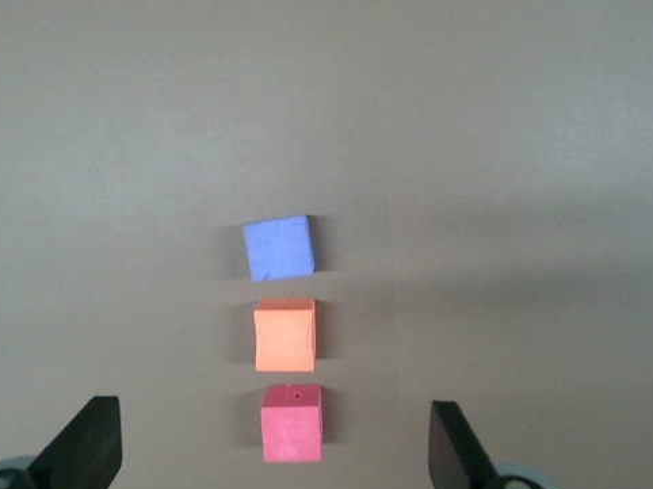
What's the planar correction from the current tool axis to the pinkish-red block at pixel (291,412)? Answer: 0.8 cm left; 15.7 cm down
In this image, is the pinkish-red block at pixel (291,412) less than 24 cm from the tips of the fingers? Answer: No
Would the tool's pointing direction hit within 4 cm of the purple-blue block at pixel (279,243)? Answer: Yes
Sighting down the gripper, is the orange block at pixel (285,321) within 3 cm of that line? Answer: No
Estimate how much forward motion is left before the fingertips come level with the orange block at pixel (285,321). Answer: 36.7 cm
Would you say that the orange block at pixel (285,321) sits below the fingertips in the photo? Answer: No
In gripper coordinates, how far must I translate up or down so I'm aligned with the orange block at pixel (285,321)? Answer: 6.1 cm down
